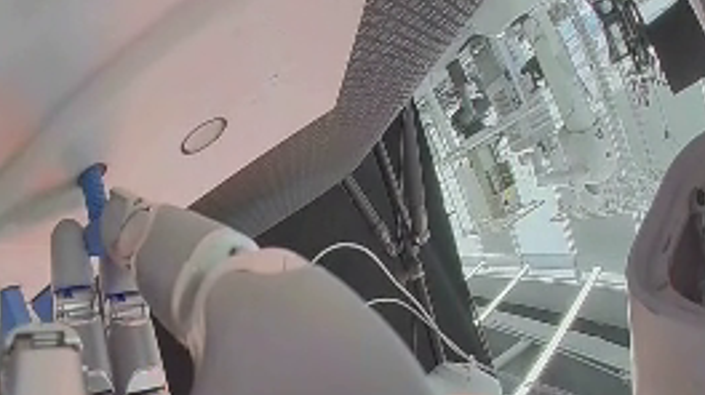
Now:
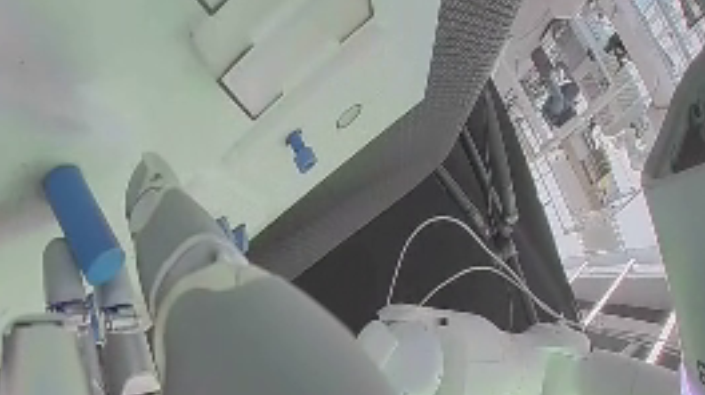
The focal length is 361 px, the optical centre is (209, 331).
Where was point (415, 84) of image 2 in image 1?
[324, 89]
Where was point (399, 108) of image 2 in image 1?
[302, 118]
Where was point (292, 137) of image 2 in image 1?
[92, 180]
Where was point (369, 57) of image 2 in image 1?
[239, 41]
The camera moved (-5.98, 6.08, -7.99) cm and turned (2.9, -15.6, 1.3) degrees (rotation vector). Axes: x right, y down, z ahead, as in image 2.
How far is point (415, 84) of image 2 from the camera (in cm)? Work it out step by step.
In image 1: (324, 89)
Lens distortion: too large to triangulate
Depth: about 24.1 cm
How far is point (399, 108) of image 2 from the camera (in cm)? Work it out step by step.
In image 1: (302, 118)
Lens distortion: too large to triangulate
Depth: about 26.8 cm
